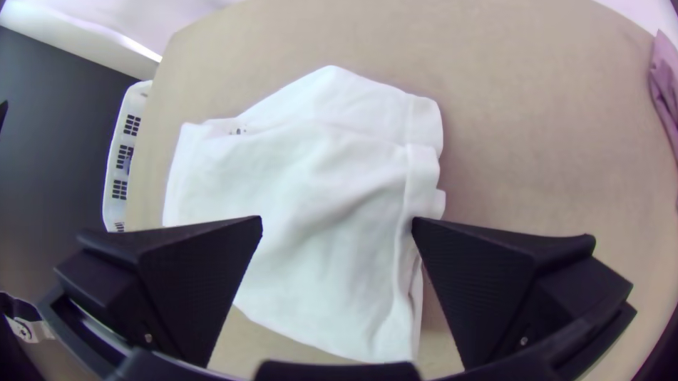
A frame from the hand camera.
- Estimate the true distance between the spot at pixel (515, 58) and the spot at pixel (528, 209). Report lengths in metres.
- The distance is about 0.125 metres.
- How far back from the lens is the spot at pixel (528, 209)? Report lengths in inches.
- That's 5.6 inches.
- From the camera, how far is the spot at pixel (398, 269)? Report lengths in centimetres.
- 12.7 centimetres or so.
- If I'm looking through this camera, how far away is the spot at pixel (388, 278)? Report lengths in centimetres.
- Roughly 13.0 centimetres from the viewpoint.
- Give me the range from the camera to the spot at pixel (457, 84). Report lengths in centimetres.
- Around 16.7 centimetres.
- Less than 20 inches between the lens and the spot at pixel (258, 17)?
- yes
